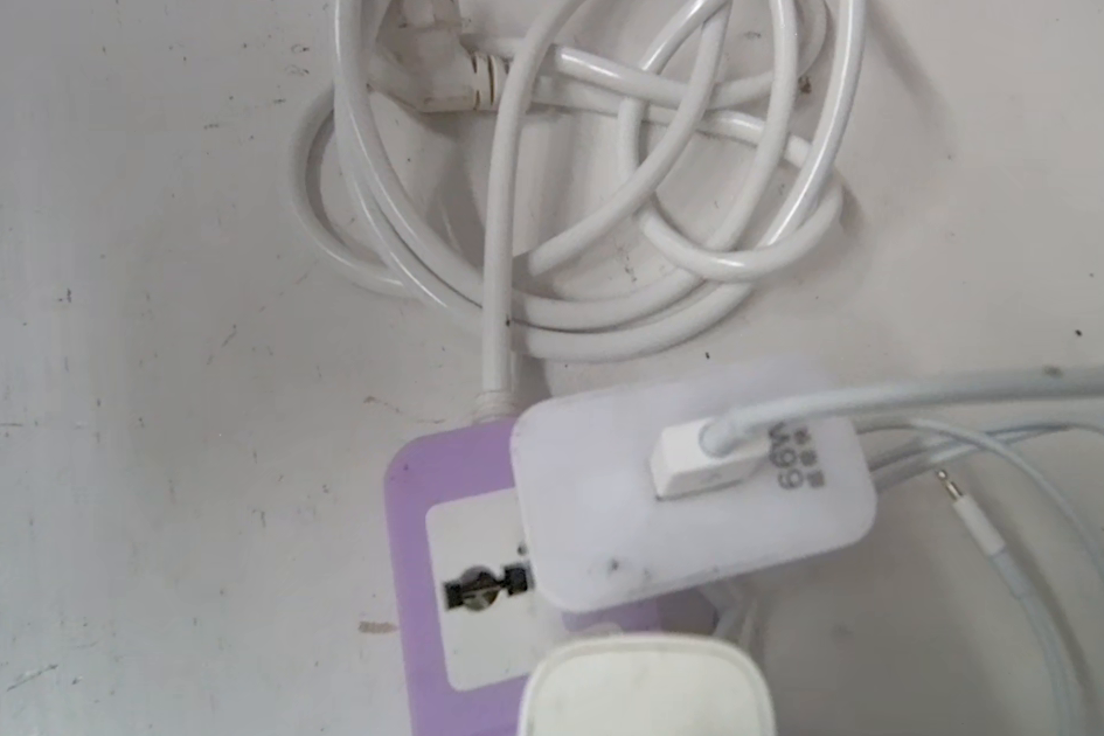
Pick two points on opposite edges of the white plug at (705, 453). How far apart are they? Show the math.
Real size ≈ 1.7 cm
Edge pixels: (649, 467), (770, 439)
Size in the image = √((770 - 649)² + (467 - 439)²) = 124 px
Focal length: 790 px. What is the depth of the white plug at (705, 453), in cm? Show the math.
Depth = focal length · real size / size in the image = 790 · 1.7 / 124 = 10.8 cm
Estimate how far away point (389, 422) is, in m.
0.194
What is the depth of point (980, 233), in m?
0.237
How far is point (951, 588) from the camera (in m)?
0.194
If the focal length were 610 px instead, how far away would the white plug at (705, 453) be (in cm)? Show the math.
Depth = focal length · real size / size in the image = 610 · 1.7 / 124 = 8.4 cm
